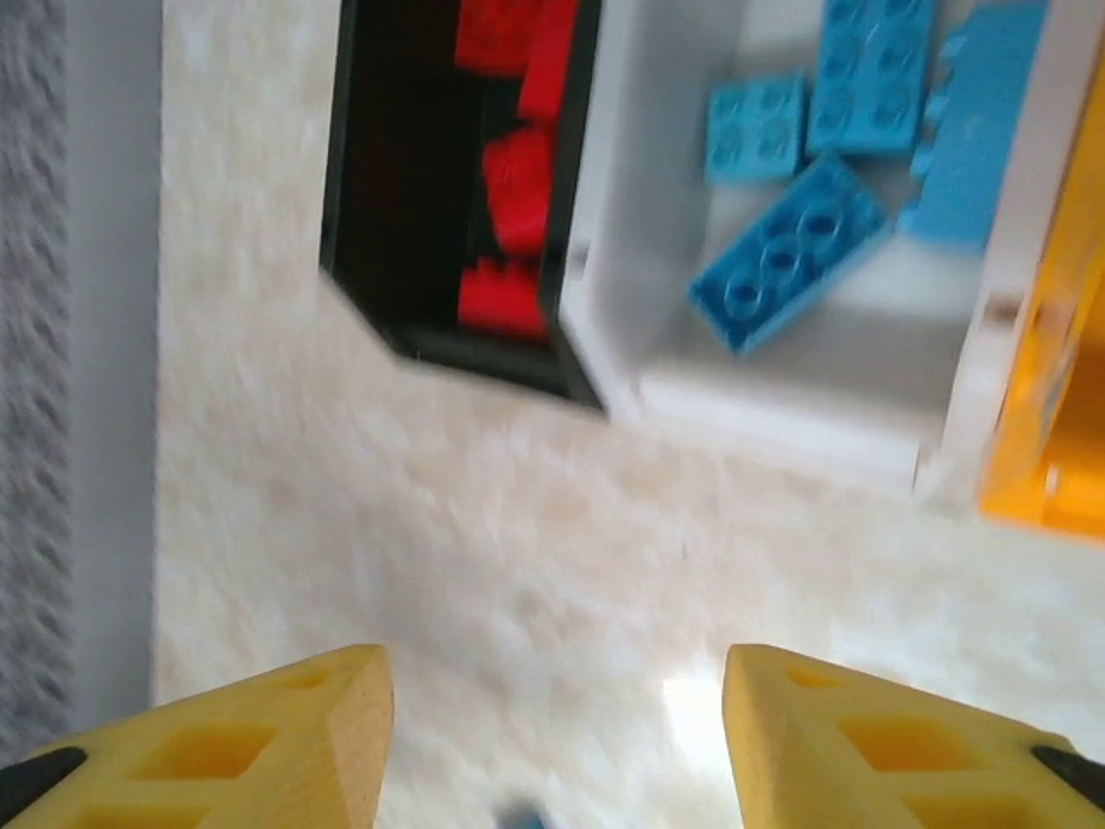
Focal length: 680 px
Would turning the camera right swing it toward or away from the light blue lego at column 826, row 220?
toward
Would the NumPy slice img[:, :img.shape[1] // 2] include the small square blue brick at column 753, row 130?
no
